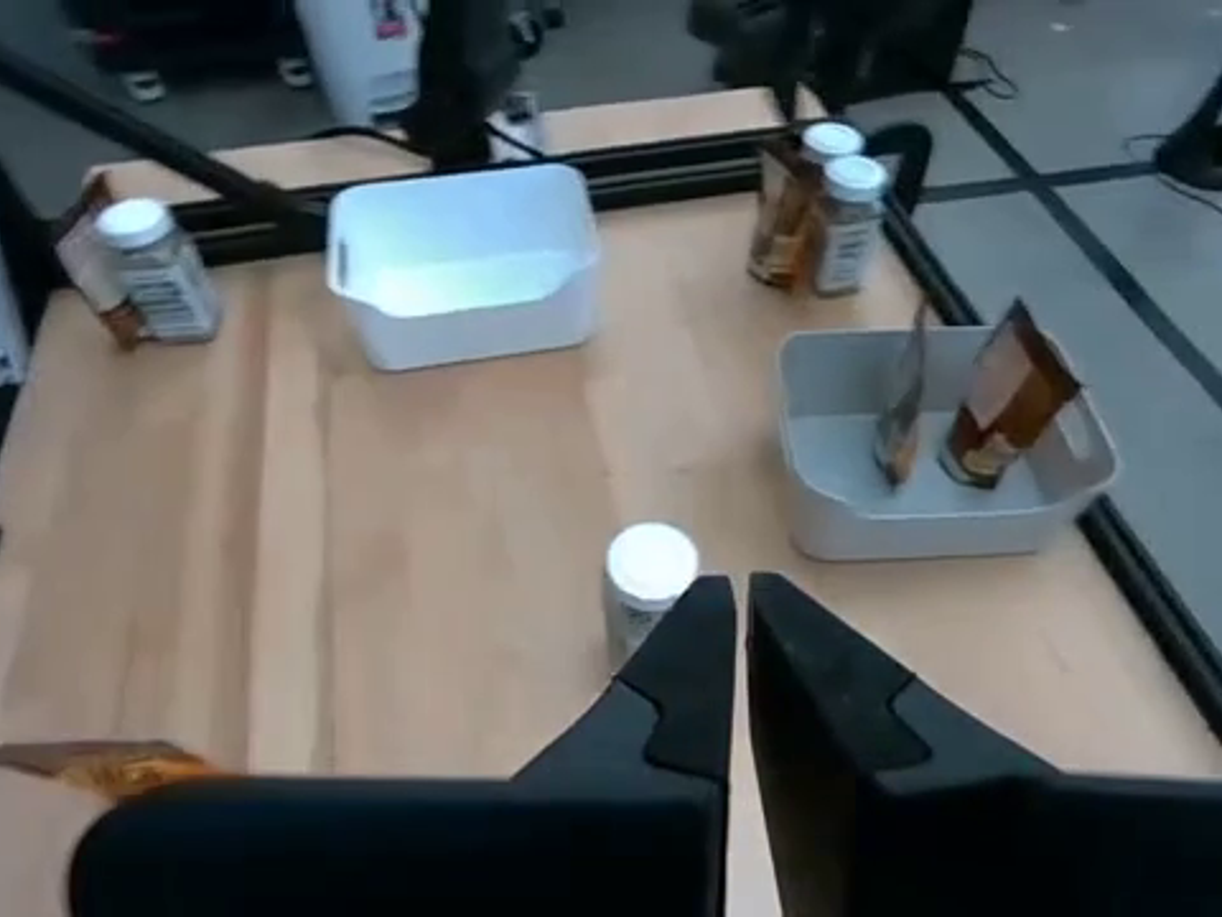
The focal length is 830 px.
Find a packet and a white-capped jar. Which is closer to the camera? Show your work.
Packet: at (1022, 385), depth: about 50.5 cm
White-capped jar: at (174, 296), depth: about 61.4 cm
Compare the depths: 50.5 < 61.4
Closer to the camera: packet
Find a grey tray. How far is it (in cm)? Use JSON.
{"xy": [859, 520], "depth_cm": 49.3}
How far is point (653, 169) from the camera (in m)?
0.786
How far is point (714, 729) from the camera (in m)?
0.065
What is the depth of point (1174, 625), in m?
0.492
